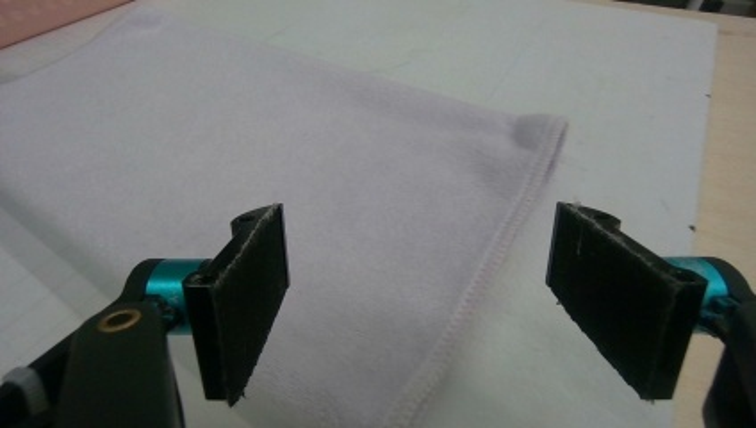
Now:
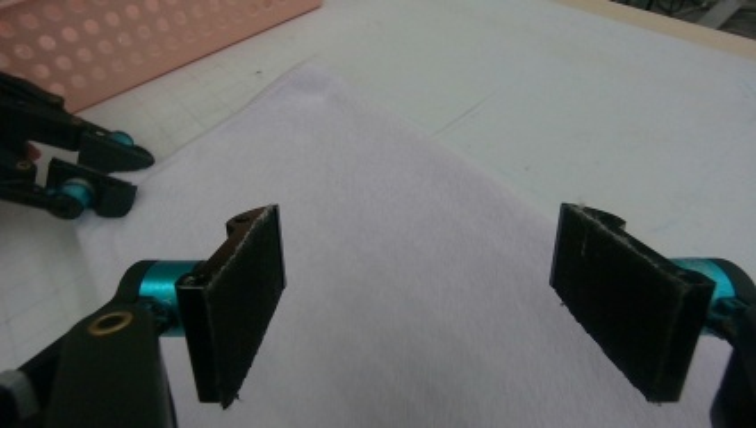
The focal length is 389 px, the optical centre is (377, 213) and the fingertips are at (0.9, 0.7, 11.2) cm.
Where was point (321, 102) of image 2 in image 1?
[156, 32]
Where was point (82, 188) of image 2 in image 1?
out of view
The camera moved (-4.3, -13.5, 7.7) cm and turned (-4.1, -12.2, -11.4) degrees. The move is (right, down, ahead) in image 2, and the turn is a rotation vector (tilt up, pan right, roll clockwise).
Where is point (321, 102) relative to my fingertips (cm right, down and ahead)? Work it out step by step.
Same point in image 1: (156, 32)
Lens distortion: small
Corrected for the turn = (156, 32) rotated by (4.1, 12.2, 11.4) degrees = (288, -17)
Disparity in y = -17 - 102 = -119 px
Pixels from centre = -17 - 213 = -230 px
Depth = (focal length × move down - pixels from centre × move ahead) / disparity = (389 × (-13.5) - (-230) × 7.7) / (-119) = (-5251.5 - (-1771)) / (-119) = -3480.5 / (-119) = 29.2 cm
Right of the camera = (x - centre x) × depth / focal length = (321 - 377) × 29.2 / 389 = -4.2 cm
Down from the camera = (y - centre y) × depth / focal length = (102 - 213) × 29.2 / 389 = -8.3 cm
Offset = (right, down, depth) - fingertips = (-4.2, -8.3, 29.2) - (0.9, 0.7, 11.2) = (-5.1, -9.0, 18.0) cm
Between the fingers? no
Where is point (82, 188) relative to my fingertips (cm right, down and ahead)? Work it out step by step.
Same point in image 1: out of view, so can't triangulate
Depth ≈ 20.6 cm
Right of the camera ≈ -15.8 cm
Down from the camera ≈ -1.4 cm
Offset = (right, down, depth) - fingertips = (-15.8, -1.4, 20.6) - (0.9, 0.7, 11.2) = (-16.7, -2.1, 9.4) cm
Between the fingers? no
